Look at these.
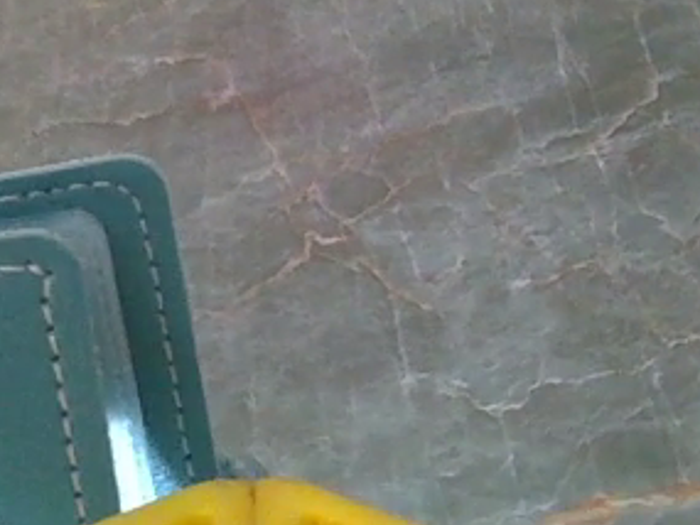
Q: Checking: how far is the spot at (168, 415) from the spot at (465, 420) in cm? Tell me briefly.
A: About 16.0 centimetres apart.
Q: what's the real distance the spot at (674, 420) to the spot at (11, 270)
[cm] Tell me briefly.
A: They're about 17.7 centimetres apart.
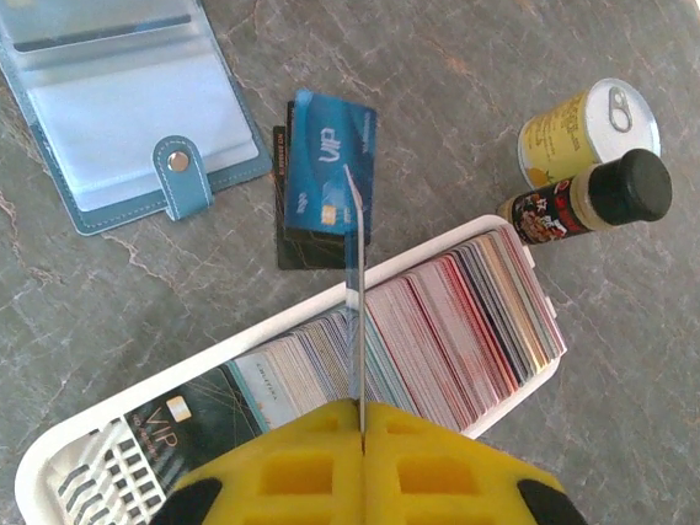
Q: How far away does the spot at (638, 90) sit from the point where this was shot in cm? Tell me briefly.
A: Depth: 42.6 centimetres.
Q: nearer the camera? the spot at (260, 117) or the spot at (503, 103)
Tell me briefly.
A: The spot at (260, 117), I think.
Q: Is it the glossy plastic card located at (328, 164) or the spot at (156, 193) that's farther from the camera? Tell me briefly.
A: The glossy plastic card located at (328, 164) is deeper.
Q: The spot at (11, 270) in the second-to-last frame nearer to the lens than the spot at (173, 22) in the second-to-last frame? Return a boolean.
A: true
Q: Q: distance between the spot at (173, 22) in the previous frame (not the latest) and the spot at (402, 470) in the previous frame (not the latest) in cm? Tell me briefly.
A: The distance is about 18.3 centimetres.
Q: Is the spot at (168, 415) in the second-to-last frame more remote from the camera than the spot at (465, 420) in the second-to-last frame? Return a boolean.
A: false
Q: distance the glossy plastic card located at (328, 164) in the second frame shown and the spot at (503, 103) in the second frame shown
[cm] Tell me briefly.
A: Roughly 15.7 centimetres.
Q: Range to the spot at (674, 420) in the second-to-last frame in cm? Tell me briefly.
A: 22.6 centimetres from the camera.
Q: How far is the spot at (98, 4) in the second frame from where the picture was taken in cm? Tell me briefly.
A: Estimated at 24.3 centimetres.
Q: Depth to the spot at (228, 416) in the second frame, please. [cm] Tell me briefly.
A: It's about 22.5 centimetres away.
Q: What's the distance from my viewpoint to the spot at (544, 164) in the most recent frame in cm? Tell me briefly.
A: Around 33.6 centimetres.
